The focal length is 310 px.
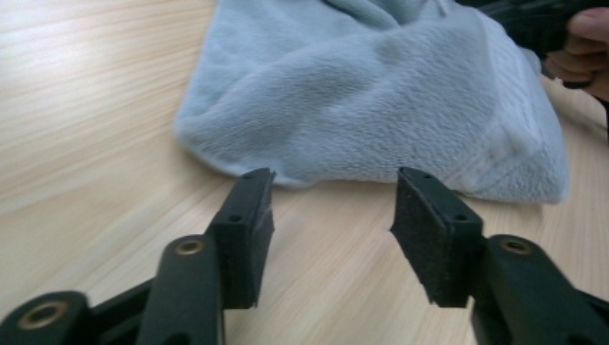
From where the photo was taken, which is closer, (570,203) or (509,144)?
(509,144)

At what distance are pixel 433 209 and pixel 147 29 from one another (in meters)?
0.221

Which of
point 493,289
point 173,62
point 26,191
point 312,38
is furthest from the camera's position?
point 312,38

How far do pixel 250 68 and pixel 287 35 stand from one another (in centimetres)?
5.6

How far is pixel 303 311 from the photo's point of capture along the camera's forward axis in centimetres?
13.6

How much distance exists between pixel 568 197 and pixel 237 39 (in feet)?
0.962

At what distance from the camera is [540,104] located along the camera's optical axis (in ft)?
0.650

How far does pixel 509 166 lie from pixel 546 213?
0.079 metres

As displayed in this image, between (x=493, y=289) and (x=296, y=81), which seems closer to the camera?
(x=493, y=289)

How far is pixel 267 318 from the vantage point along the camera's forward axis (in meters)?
0.129

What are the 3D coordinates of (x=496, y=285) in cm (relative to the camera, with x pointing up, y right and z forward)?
(-2.3, 3.9, 6.3)

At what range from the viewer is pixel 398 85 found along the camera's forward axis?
0.164 metres

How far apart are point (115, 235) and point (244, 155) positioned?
67 millimetres

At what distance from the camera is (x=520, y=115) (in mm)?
184

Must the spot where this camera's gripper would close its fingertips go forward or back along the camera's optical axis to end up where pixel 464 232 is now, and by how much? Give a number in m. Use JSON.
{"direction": "back", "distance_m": 0.041}

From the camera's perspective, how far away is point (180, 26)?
225 millimetres

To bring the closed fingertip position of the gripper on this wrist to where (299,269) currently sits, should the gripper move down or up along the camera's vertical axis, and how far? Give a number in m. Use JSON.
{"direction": "down", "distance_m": 0.038}

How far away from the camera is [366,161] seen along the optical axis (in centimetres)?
16.6

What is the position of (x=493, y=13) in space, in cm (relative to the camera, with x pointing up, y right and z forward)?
(14.4, 17.0, 27.9)

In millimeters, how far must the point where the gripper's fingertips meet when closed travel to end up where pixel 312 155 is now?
54

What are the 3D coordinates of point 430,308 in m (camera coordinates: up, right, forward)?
(-0.069, 0.063, 0.157)

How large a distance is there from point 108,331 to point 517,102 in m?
0.222

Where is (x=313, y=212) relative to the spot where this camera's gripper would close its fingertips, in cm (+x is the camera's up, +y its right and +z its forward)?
(-1.4, -0.5, 5.5)

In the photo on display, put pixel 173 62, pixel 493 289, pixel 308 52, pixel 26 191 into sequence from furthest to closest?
1. pixel 173 62
2. pixel 308 52
3. pixel 26 191
4. pixel 493 289

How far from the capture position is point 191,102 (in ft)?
0.576

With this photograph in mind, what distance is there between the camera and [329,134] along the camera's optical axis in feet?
0.537

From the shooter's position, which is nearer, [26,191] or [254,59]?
[26,191]
